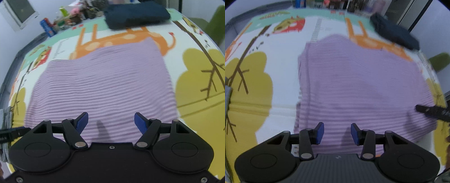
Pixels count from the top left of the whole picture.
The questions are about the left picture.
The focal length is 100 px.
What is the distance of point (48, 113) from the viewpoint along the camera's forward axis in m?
0.23

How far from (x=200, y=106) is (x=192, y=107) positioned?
24mm

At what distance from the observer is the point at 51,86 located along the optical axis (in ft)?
0.89

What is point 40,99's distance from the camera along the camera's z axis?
0.27 meters

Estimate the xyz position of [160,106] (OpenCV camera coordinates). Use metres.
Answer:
(0.089, 0.031, 0.178)

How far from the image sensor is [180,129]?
70mm

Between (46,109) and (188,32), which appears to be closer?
(46,109)

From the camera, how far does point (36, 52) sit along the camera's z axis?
1.869ft

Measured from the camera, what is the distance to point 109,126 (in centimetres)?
19.7

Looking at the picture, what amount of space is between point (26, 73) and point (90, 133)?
593 millimetres

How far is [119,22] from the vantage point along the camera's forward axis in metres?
0.36

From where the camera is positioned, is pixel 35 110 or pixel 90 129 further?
pixel 35 110

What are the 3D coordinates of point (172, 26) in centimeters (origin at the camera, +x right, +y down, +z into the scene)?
(25.6, -27.0, 33.4)

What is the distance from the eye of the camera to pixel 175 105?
6.67 inches

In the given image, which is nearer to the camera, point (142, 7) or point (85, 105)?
point (85, 105)

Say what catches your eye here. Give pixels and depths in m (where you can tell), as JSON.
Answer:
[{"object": "grey garment", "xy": [6, 117]}, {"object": "dark blue garment", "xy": [136, 15], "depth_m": 0.337}]

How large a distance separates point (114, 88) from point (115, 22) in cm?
29.0

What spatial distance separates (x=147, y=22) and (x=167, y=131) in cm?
42.9
